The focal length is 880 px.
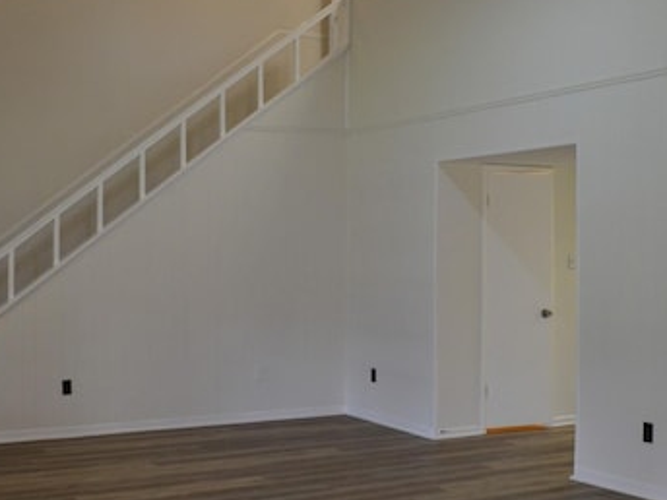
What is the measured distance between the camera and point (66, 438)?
655cm

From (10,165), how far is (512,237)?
4299mm

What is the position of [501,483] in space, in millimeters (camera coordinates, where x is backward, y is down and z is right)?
(-5576, 1452, 1033)

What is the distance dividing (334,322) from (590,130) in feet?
9.73

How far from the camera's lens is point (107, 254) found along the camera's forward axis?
6.85 m

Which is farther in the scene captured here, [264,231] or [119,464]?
[264,231]

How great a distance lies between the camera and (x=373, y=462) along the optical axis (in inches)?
238

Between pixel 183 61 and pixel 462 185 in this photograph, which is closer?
pixel 462 185

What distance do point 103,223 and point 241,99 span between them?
6.32 feet

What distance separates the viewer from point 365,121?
7.67 metres

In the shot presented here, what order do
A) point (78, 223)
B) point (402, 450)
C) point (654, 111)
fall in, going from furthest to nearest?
point (78, 223) → point (402, 450) → point (654, 111)

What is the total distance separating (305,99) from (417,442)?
305 centimetres

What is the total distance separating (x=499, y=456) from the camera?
20.7 ft

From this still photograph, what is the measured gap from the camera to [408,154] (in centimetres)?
717

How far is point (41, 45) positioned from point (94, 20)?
55cm

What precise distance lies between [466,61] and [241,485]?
11.4 ft

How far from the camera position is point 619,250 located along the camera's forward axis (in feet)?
18.2

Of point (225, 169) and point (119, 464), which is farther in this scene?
point (225, 169)

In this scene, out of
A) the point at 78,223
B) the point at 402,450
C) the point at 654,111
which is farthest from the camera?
the point at 78,223

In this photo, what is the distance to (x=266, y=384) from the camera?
24.6ft

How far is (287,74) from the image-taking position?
28.9ft

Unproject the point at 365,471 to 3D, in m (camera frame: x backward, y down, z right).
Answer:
(-5.79, 1.45, 0.20)

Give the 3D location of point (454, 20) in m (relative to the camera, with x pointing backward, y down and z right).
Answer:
(-6.76, -1.72, 0.90)
